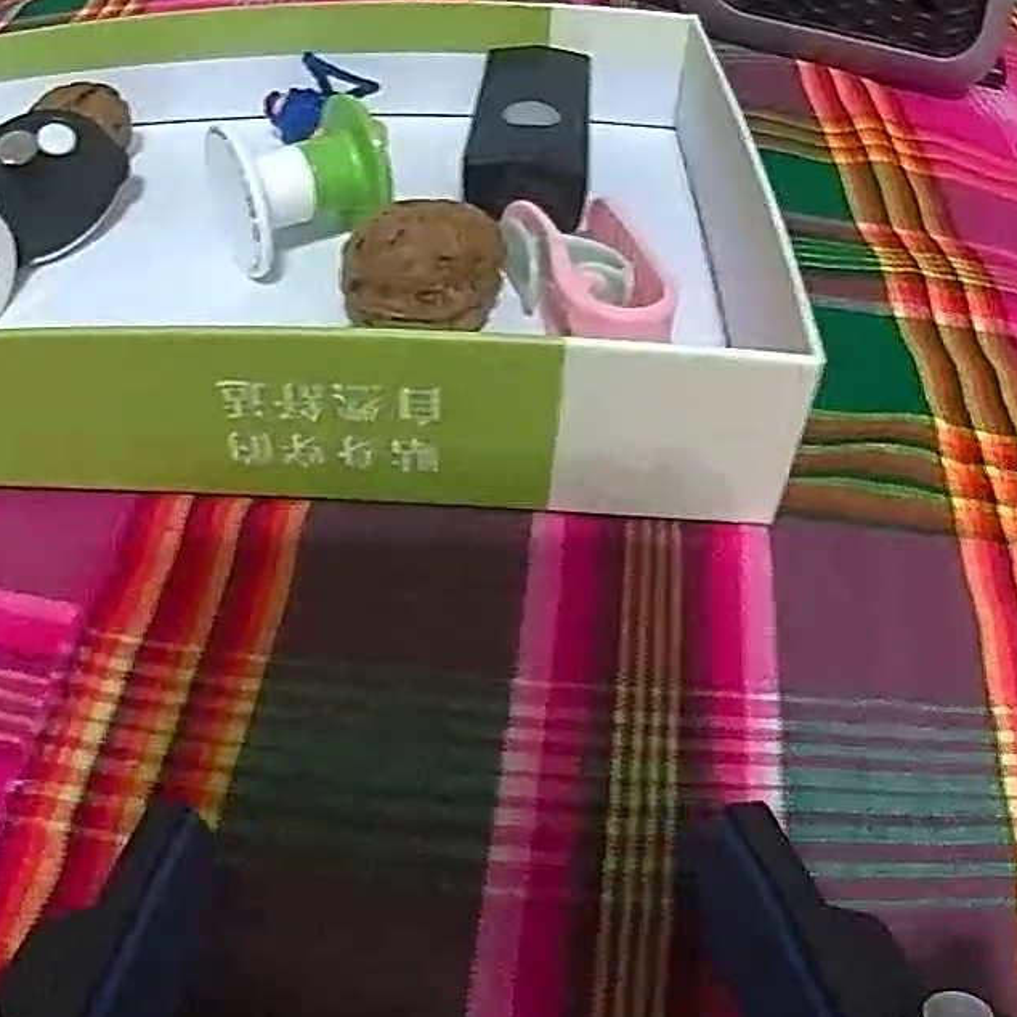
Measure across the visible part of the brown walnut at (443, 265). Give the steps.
Actual size ≈ 2.9 cm
Edge pixels: (342, 261), (504, 268)
Size in the image = √((504 - 342)² + (268 - 261)²) = 162 px
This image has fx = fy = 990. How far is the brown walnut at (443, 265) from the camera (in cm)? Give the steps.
Distance from the camera = focal length · actual size / size in the image = 990 · 2.9 / 162 = 17.7 cm
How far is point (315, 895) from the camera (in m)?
0.12
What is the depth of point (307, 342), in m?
0.13
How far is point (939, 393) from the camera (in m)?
0.18
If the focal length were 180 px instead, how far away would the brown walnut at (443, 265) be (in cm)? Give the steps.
Distance from the camera = focal length · actual size / size in the image = 180 · 2.9 / 162 = 3.2 cm
